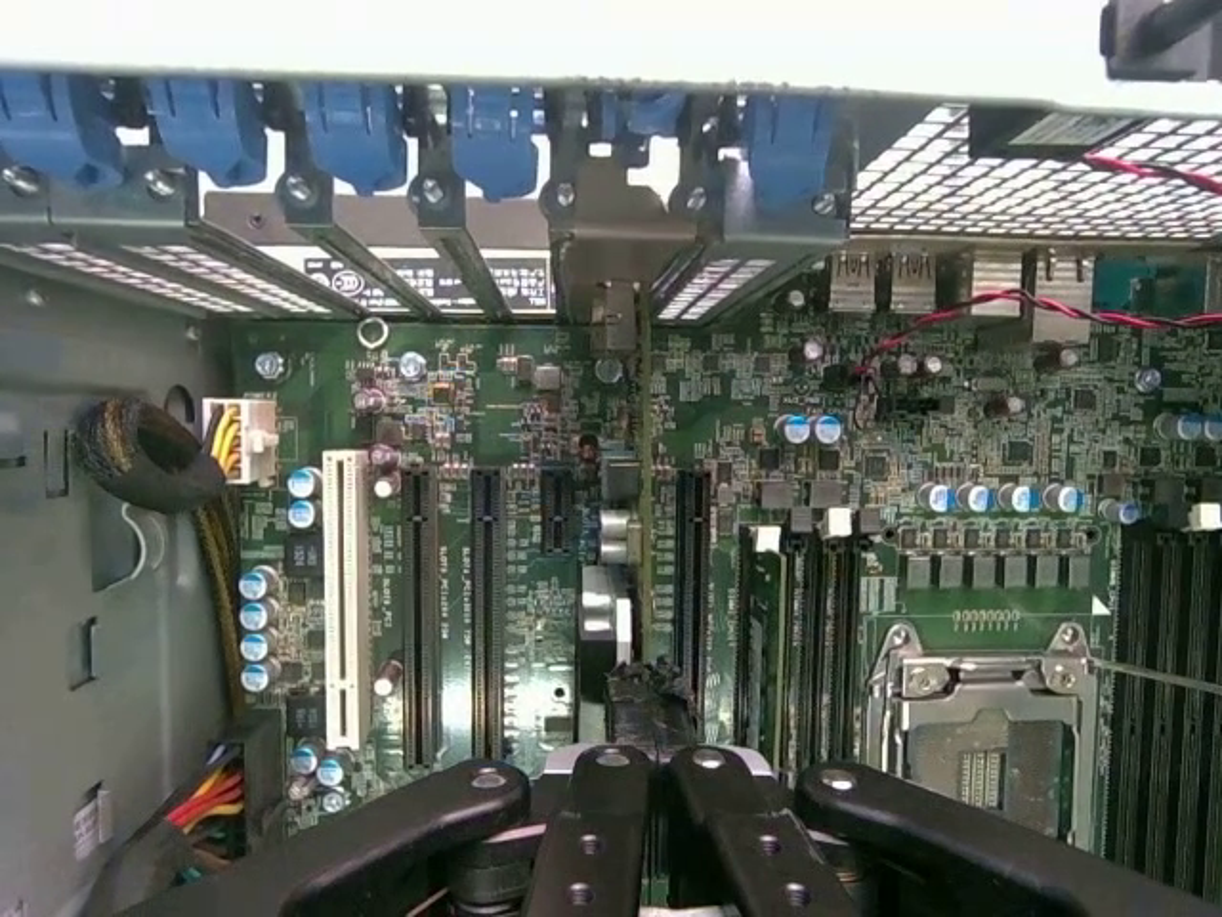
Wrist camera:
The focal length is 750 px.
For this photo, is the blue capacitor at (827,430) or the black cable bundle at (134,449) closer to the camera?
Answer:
Of the blue capacitor at (827,430) and the black cable bundle at (134,449), nearest the camera position is the black cable bundle.
